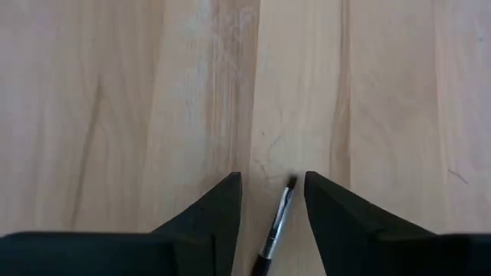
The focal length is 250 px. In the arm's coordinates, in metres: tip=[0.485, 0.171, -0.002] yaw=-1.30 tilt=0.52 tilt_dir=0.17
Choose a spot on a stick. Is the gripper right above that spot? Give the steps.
Stick: pixel (278, 222)
Going straight down, the gripper lands at: (272, 180)
Error right in the picture ≈ 0.002 m
Error up in the picture ≈ -0.017 m
Picture right, in the arm's axes = (cos(yaw), sin(yaw)) = (cos(-1.30), sin(-1.30)) = (0.267, -0.964)
Picture up, in the arm's axes = (-sin(yaw), cos(yaw)) = (0.964, 0.267)
Move = error right × picture right + error up × picture up = 0.002 × (0.267, -0.964) + (-0.017) × (0.964, 0.267) = (-0.016, -0.006) m
Target = tip + move = (0.485, 0.171) + (-0.016, -0.006) = (0.469, 0.165) m
Length of the move = √((-0.016)² + (-0.006)²) = 0.017 m
Lined up (within 0.02 m)? 0.017 < 0.02, so yes
